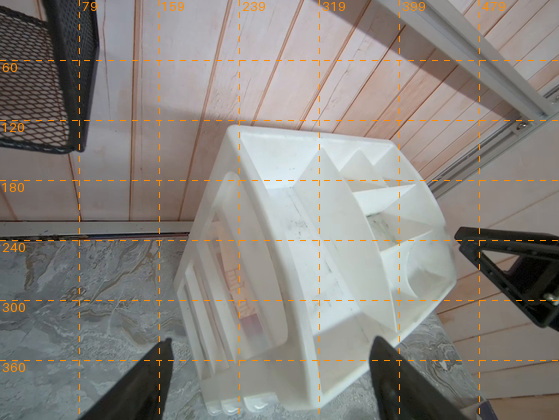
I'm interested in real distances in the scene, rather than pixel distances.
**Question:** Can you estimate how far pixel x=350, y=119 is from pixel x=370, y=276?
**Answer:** 250 mm

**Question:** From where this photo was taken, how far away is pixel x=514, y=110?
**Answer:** 496 mm

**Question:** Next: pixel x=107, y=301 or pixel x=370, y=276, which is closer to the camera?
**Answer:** pixel x=370, y=276

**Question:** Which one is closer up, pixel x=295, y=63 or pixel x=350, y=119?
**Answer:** pixel x=295, y=63

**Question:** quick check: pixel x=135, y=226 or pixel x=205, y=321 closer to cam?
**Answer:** pixel x=205, y=321

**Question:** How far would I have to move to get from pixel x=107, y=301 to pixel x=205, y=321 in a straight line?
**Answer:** 142 mm

